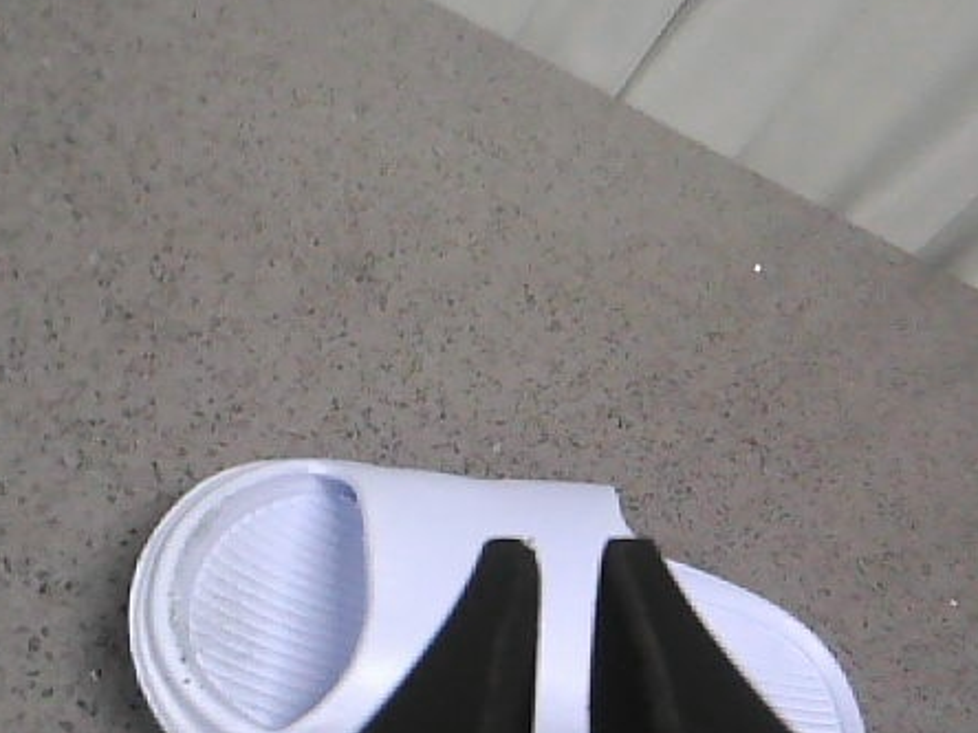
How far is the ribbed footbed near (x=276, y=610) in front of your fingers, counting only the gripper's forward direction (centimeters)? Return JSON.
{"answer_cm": 13.5}
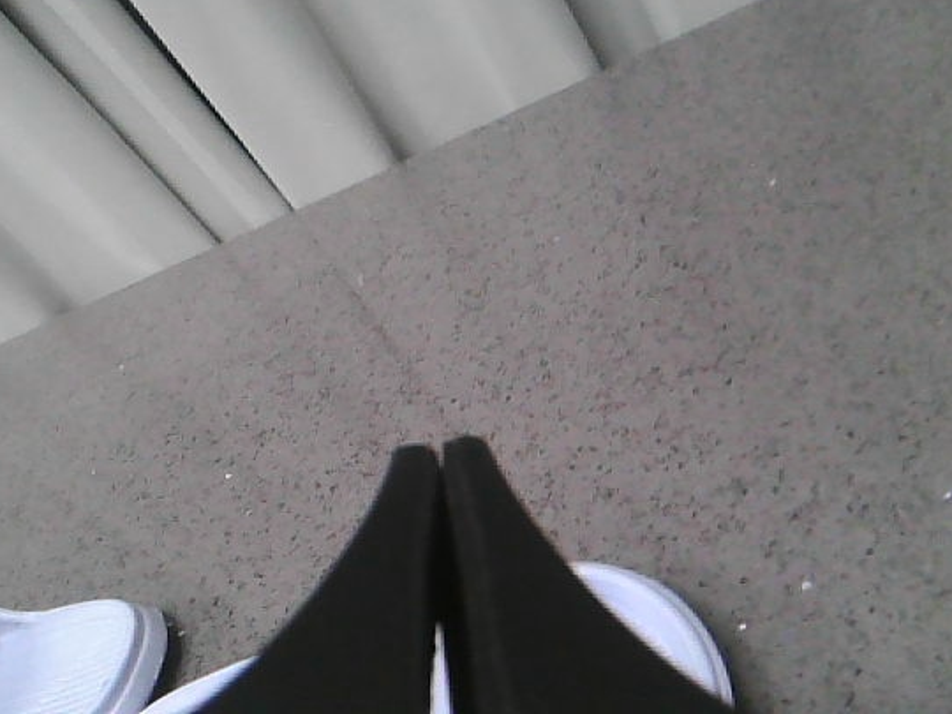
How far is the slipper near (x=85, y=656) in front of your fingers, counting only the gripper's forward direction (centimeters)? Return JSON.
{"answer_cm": 20.5}
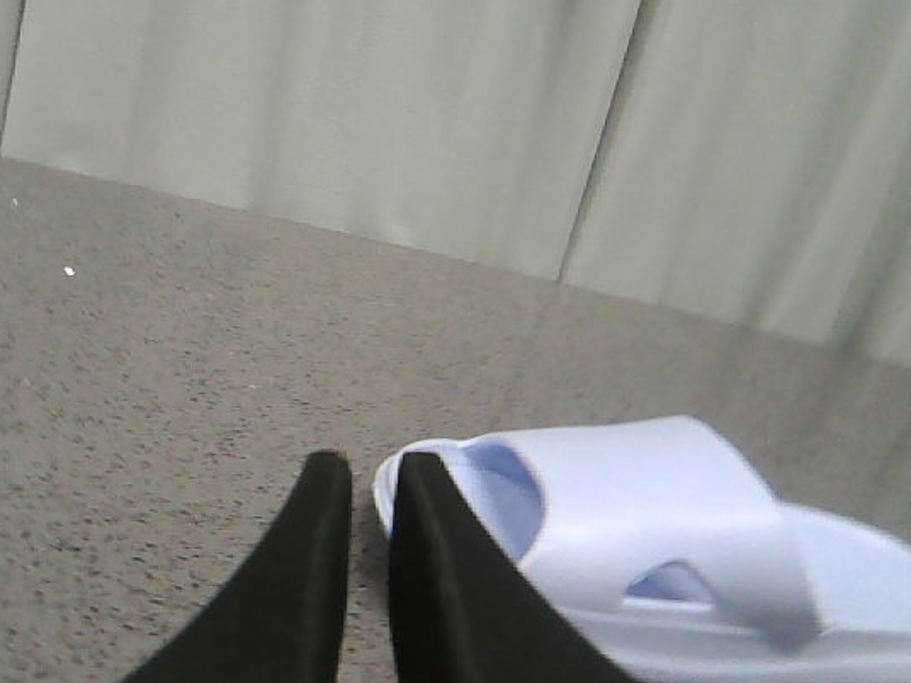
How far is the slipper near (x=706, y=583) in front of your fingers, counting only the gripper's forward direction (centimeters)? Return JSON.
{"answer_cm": 11.2}
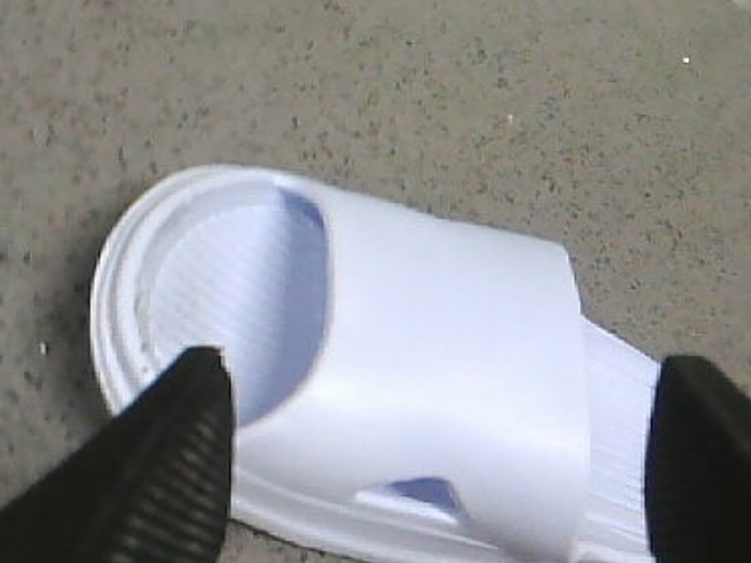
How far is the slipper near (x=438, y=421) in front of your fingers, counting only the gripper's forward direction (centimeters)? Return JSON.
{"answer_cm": 10.4}
